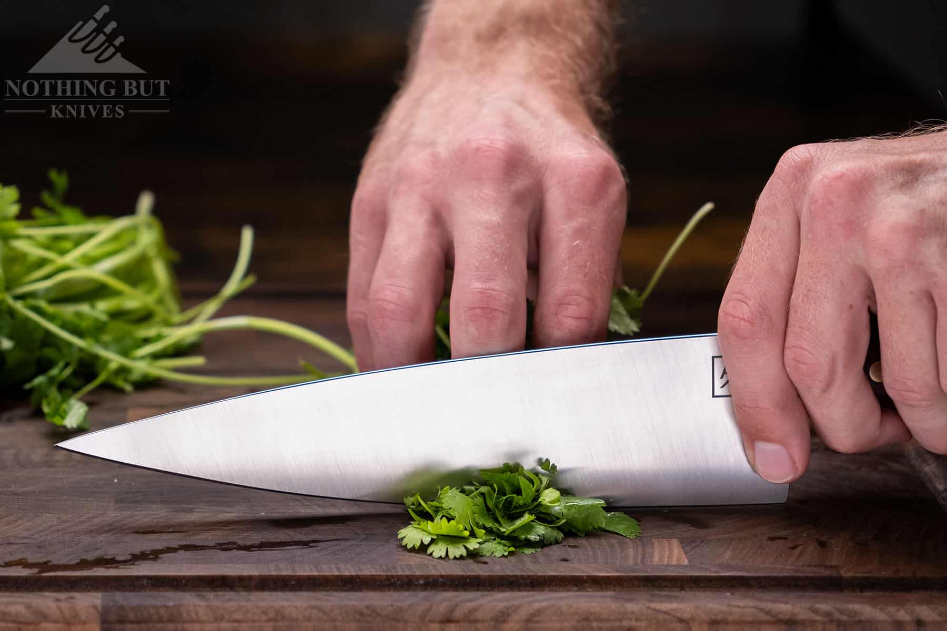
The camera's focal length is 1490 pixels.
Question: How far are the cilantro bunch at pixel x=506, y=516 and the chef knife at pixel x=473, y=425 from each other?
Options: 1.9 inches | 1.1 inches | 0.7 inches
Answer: 1.1 inches

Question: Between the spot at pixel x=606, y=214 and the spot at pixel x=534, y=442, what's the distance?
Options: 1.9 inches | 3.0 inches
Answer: 3.0 inches

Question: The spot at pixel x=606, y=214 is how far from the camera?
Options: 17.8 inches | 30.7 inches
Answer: 17.8 inches

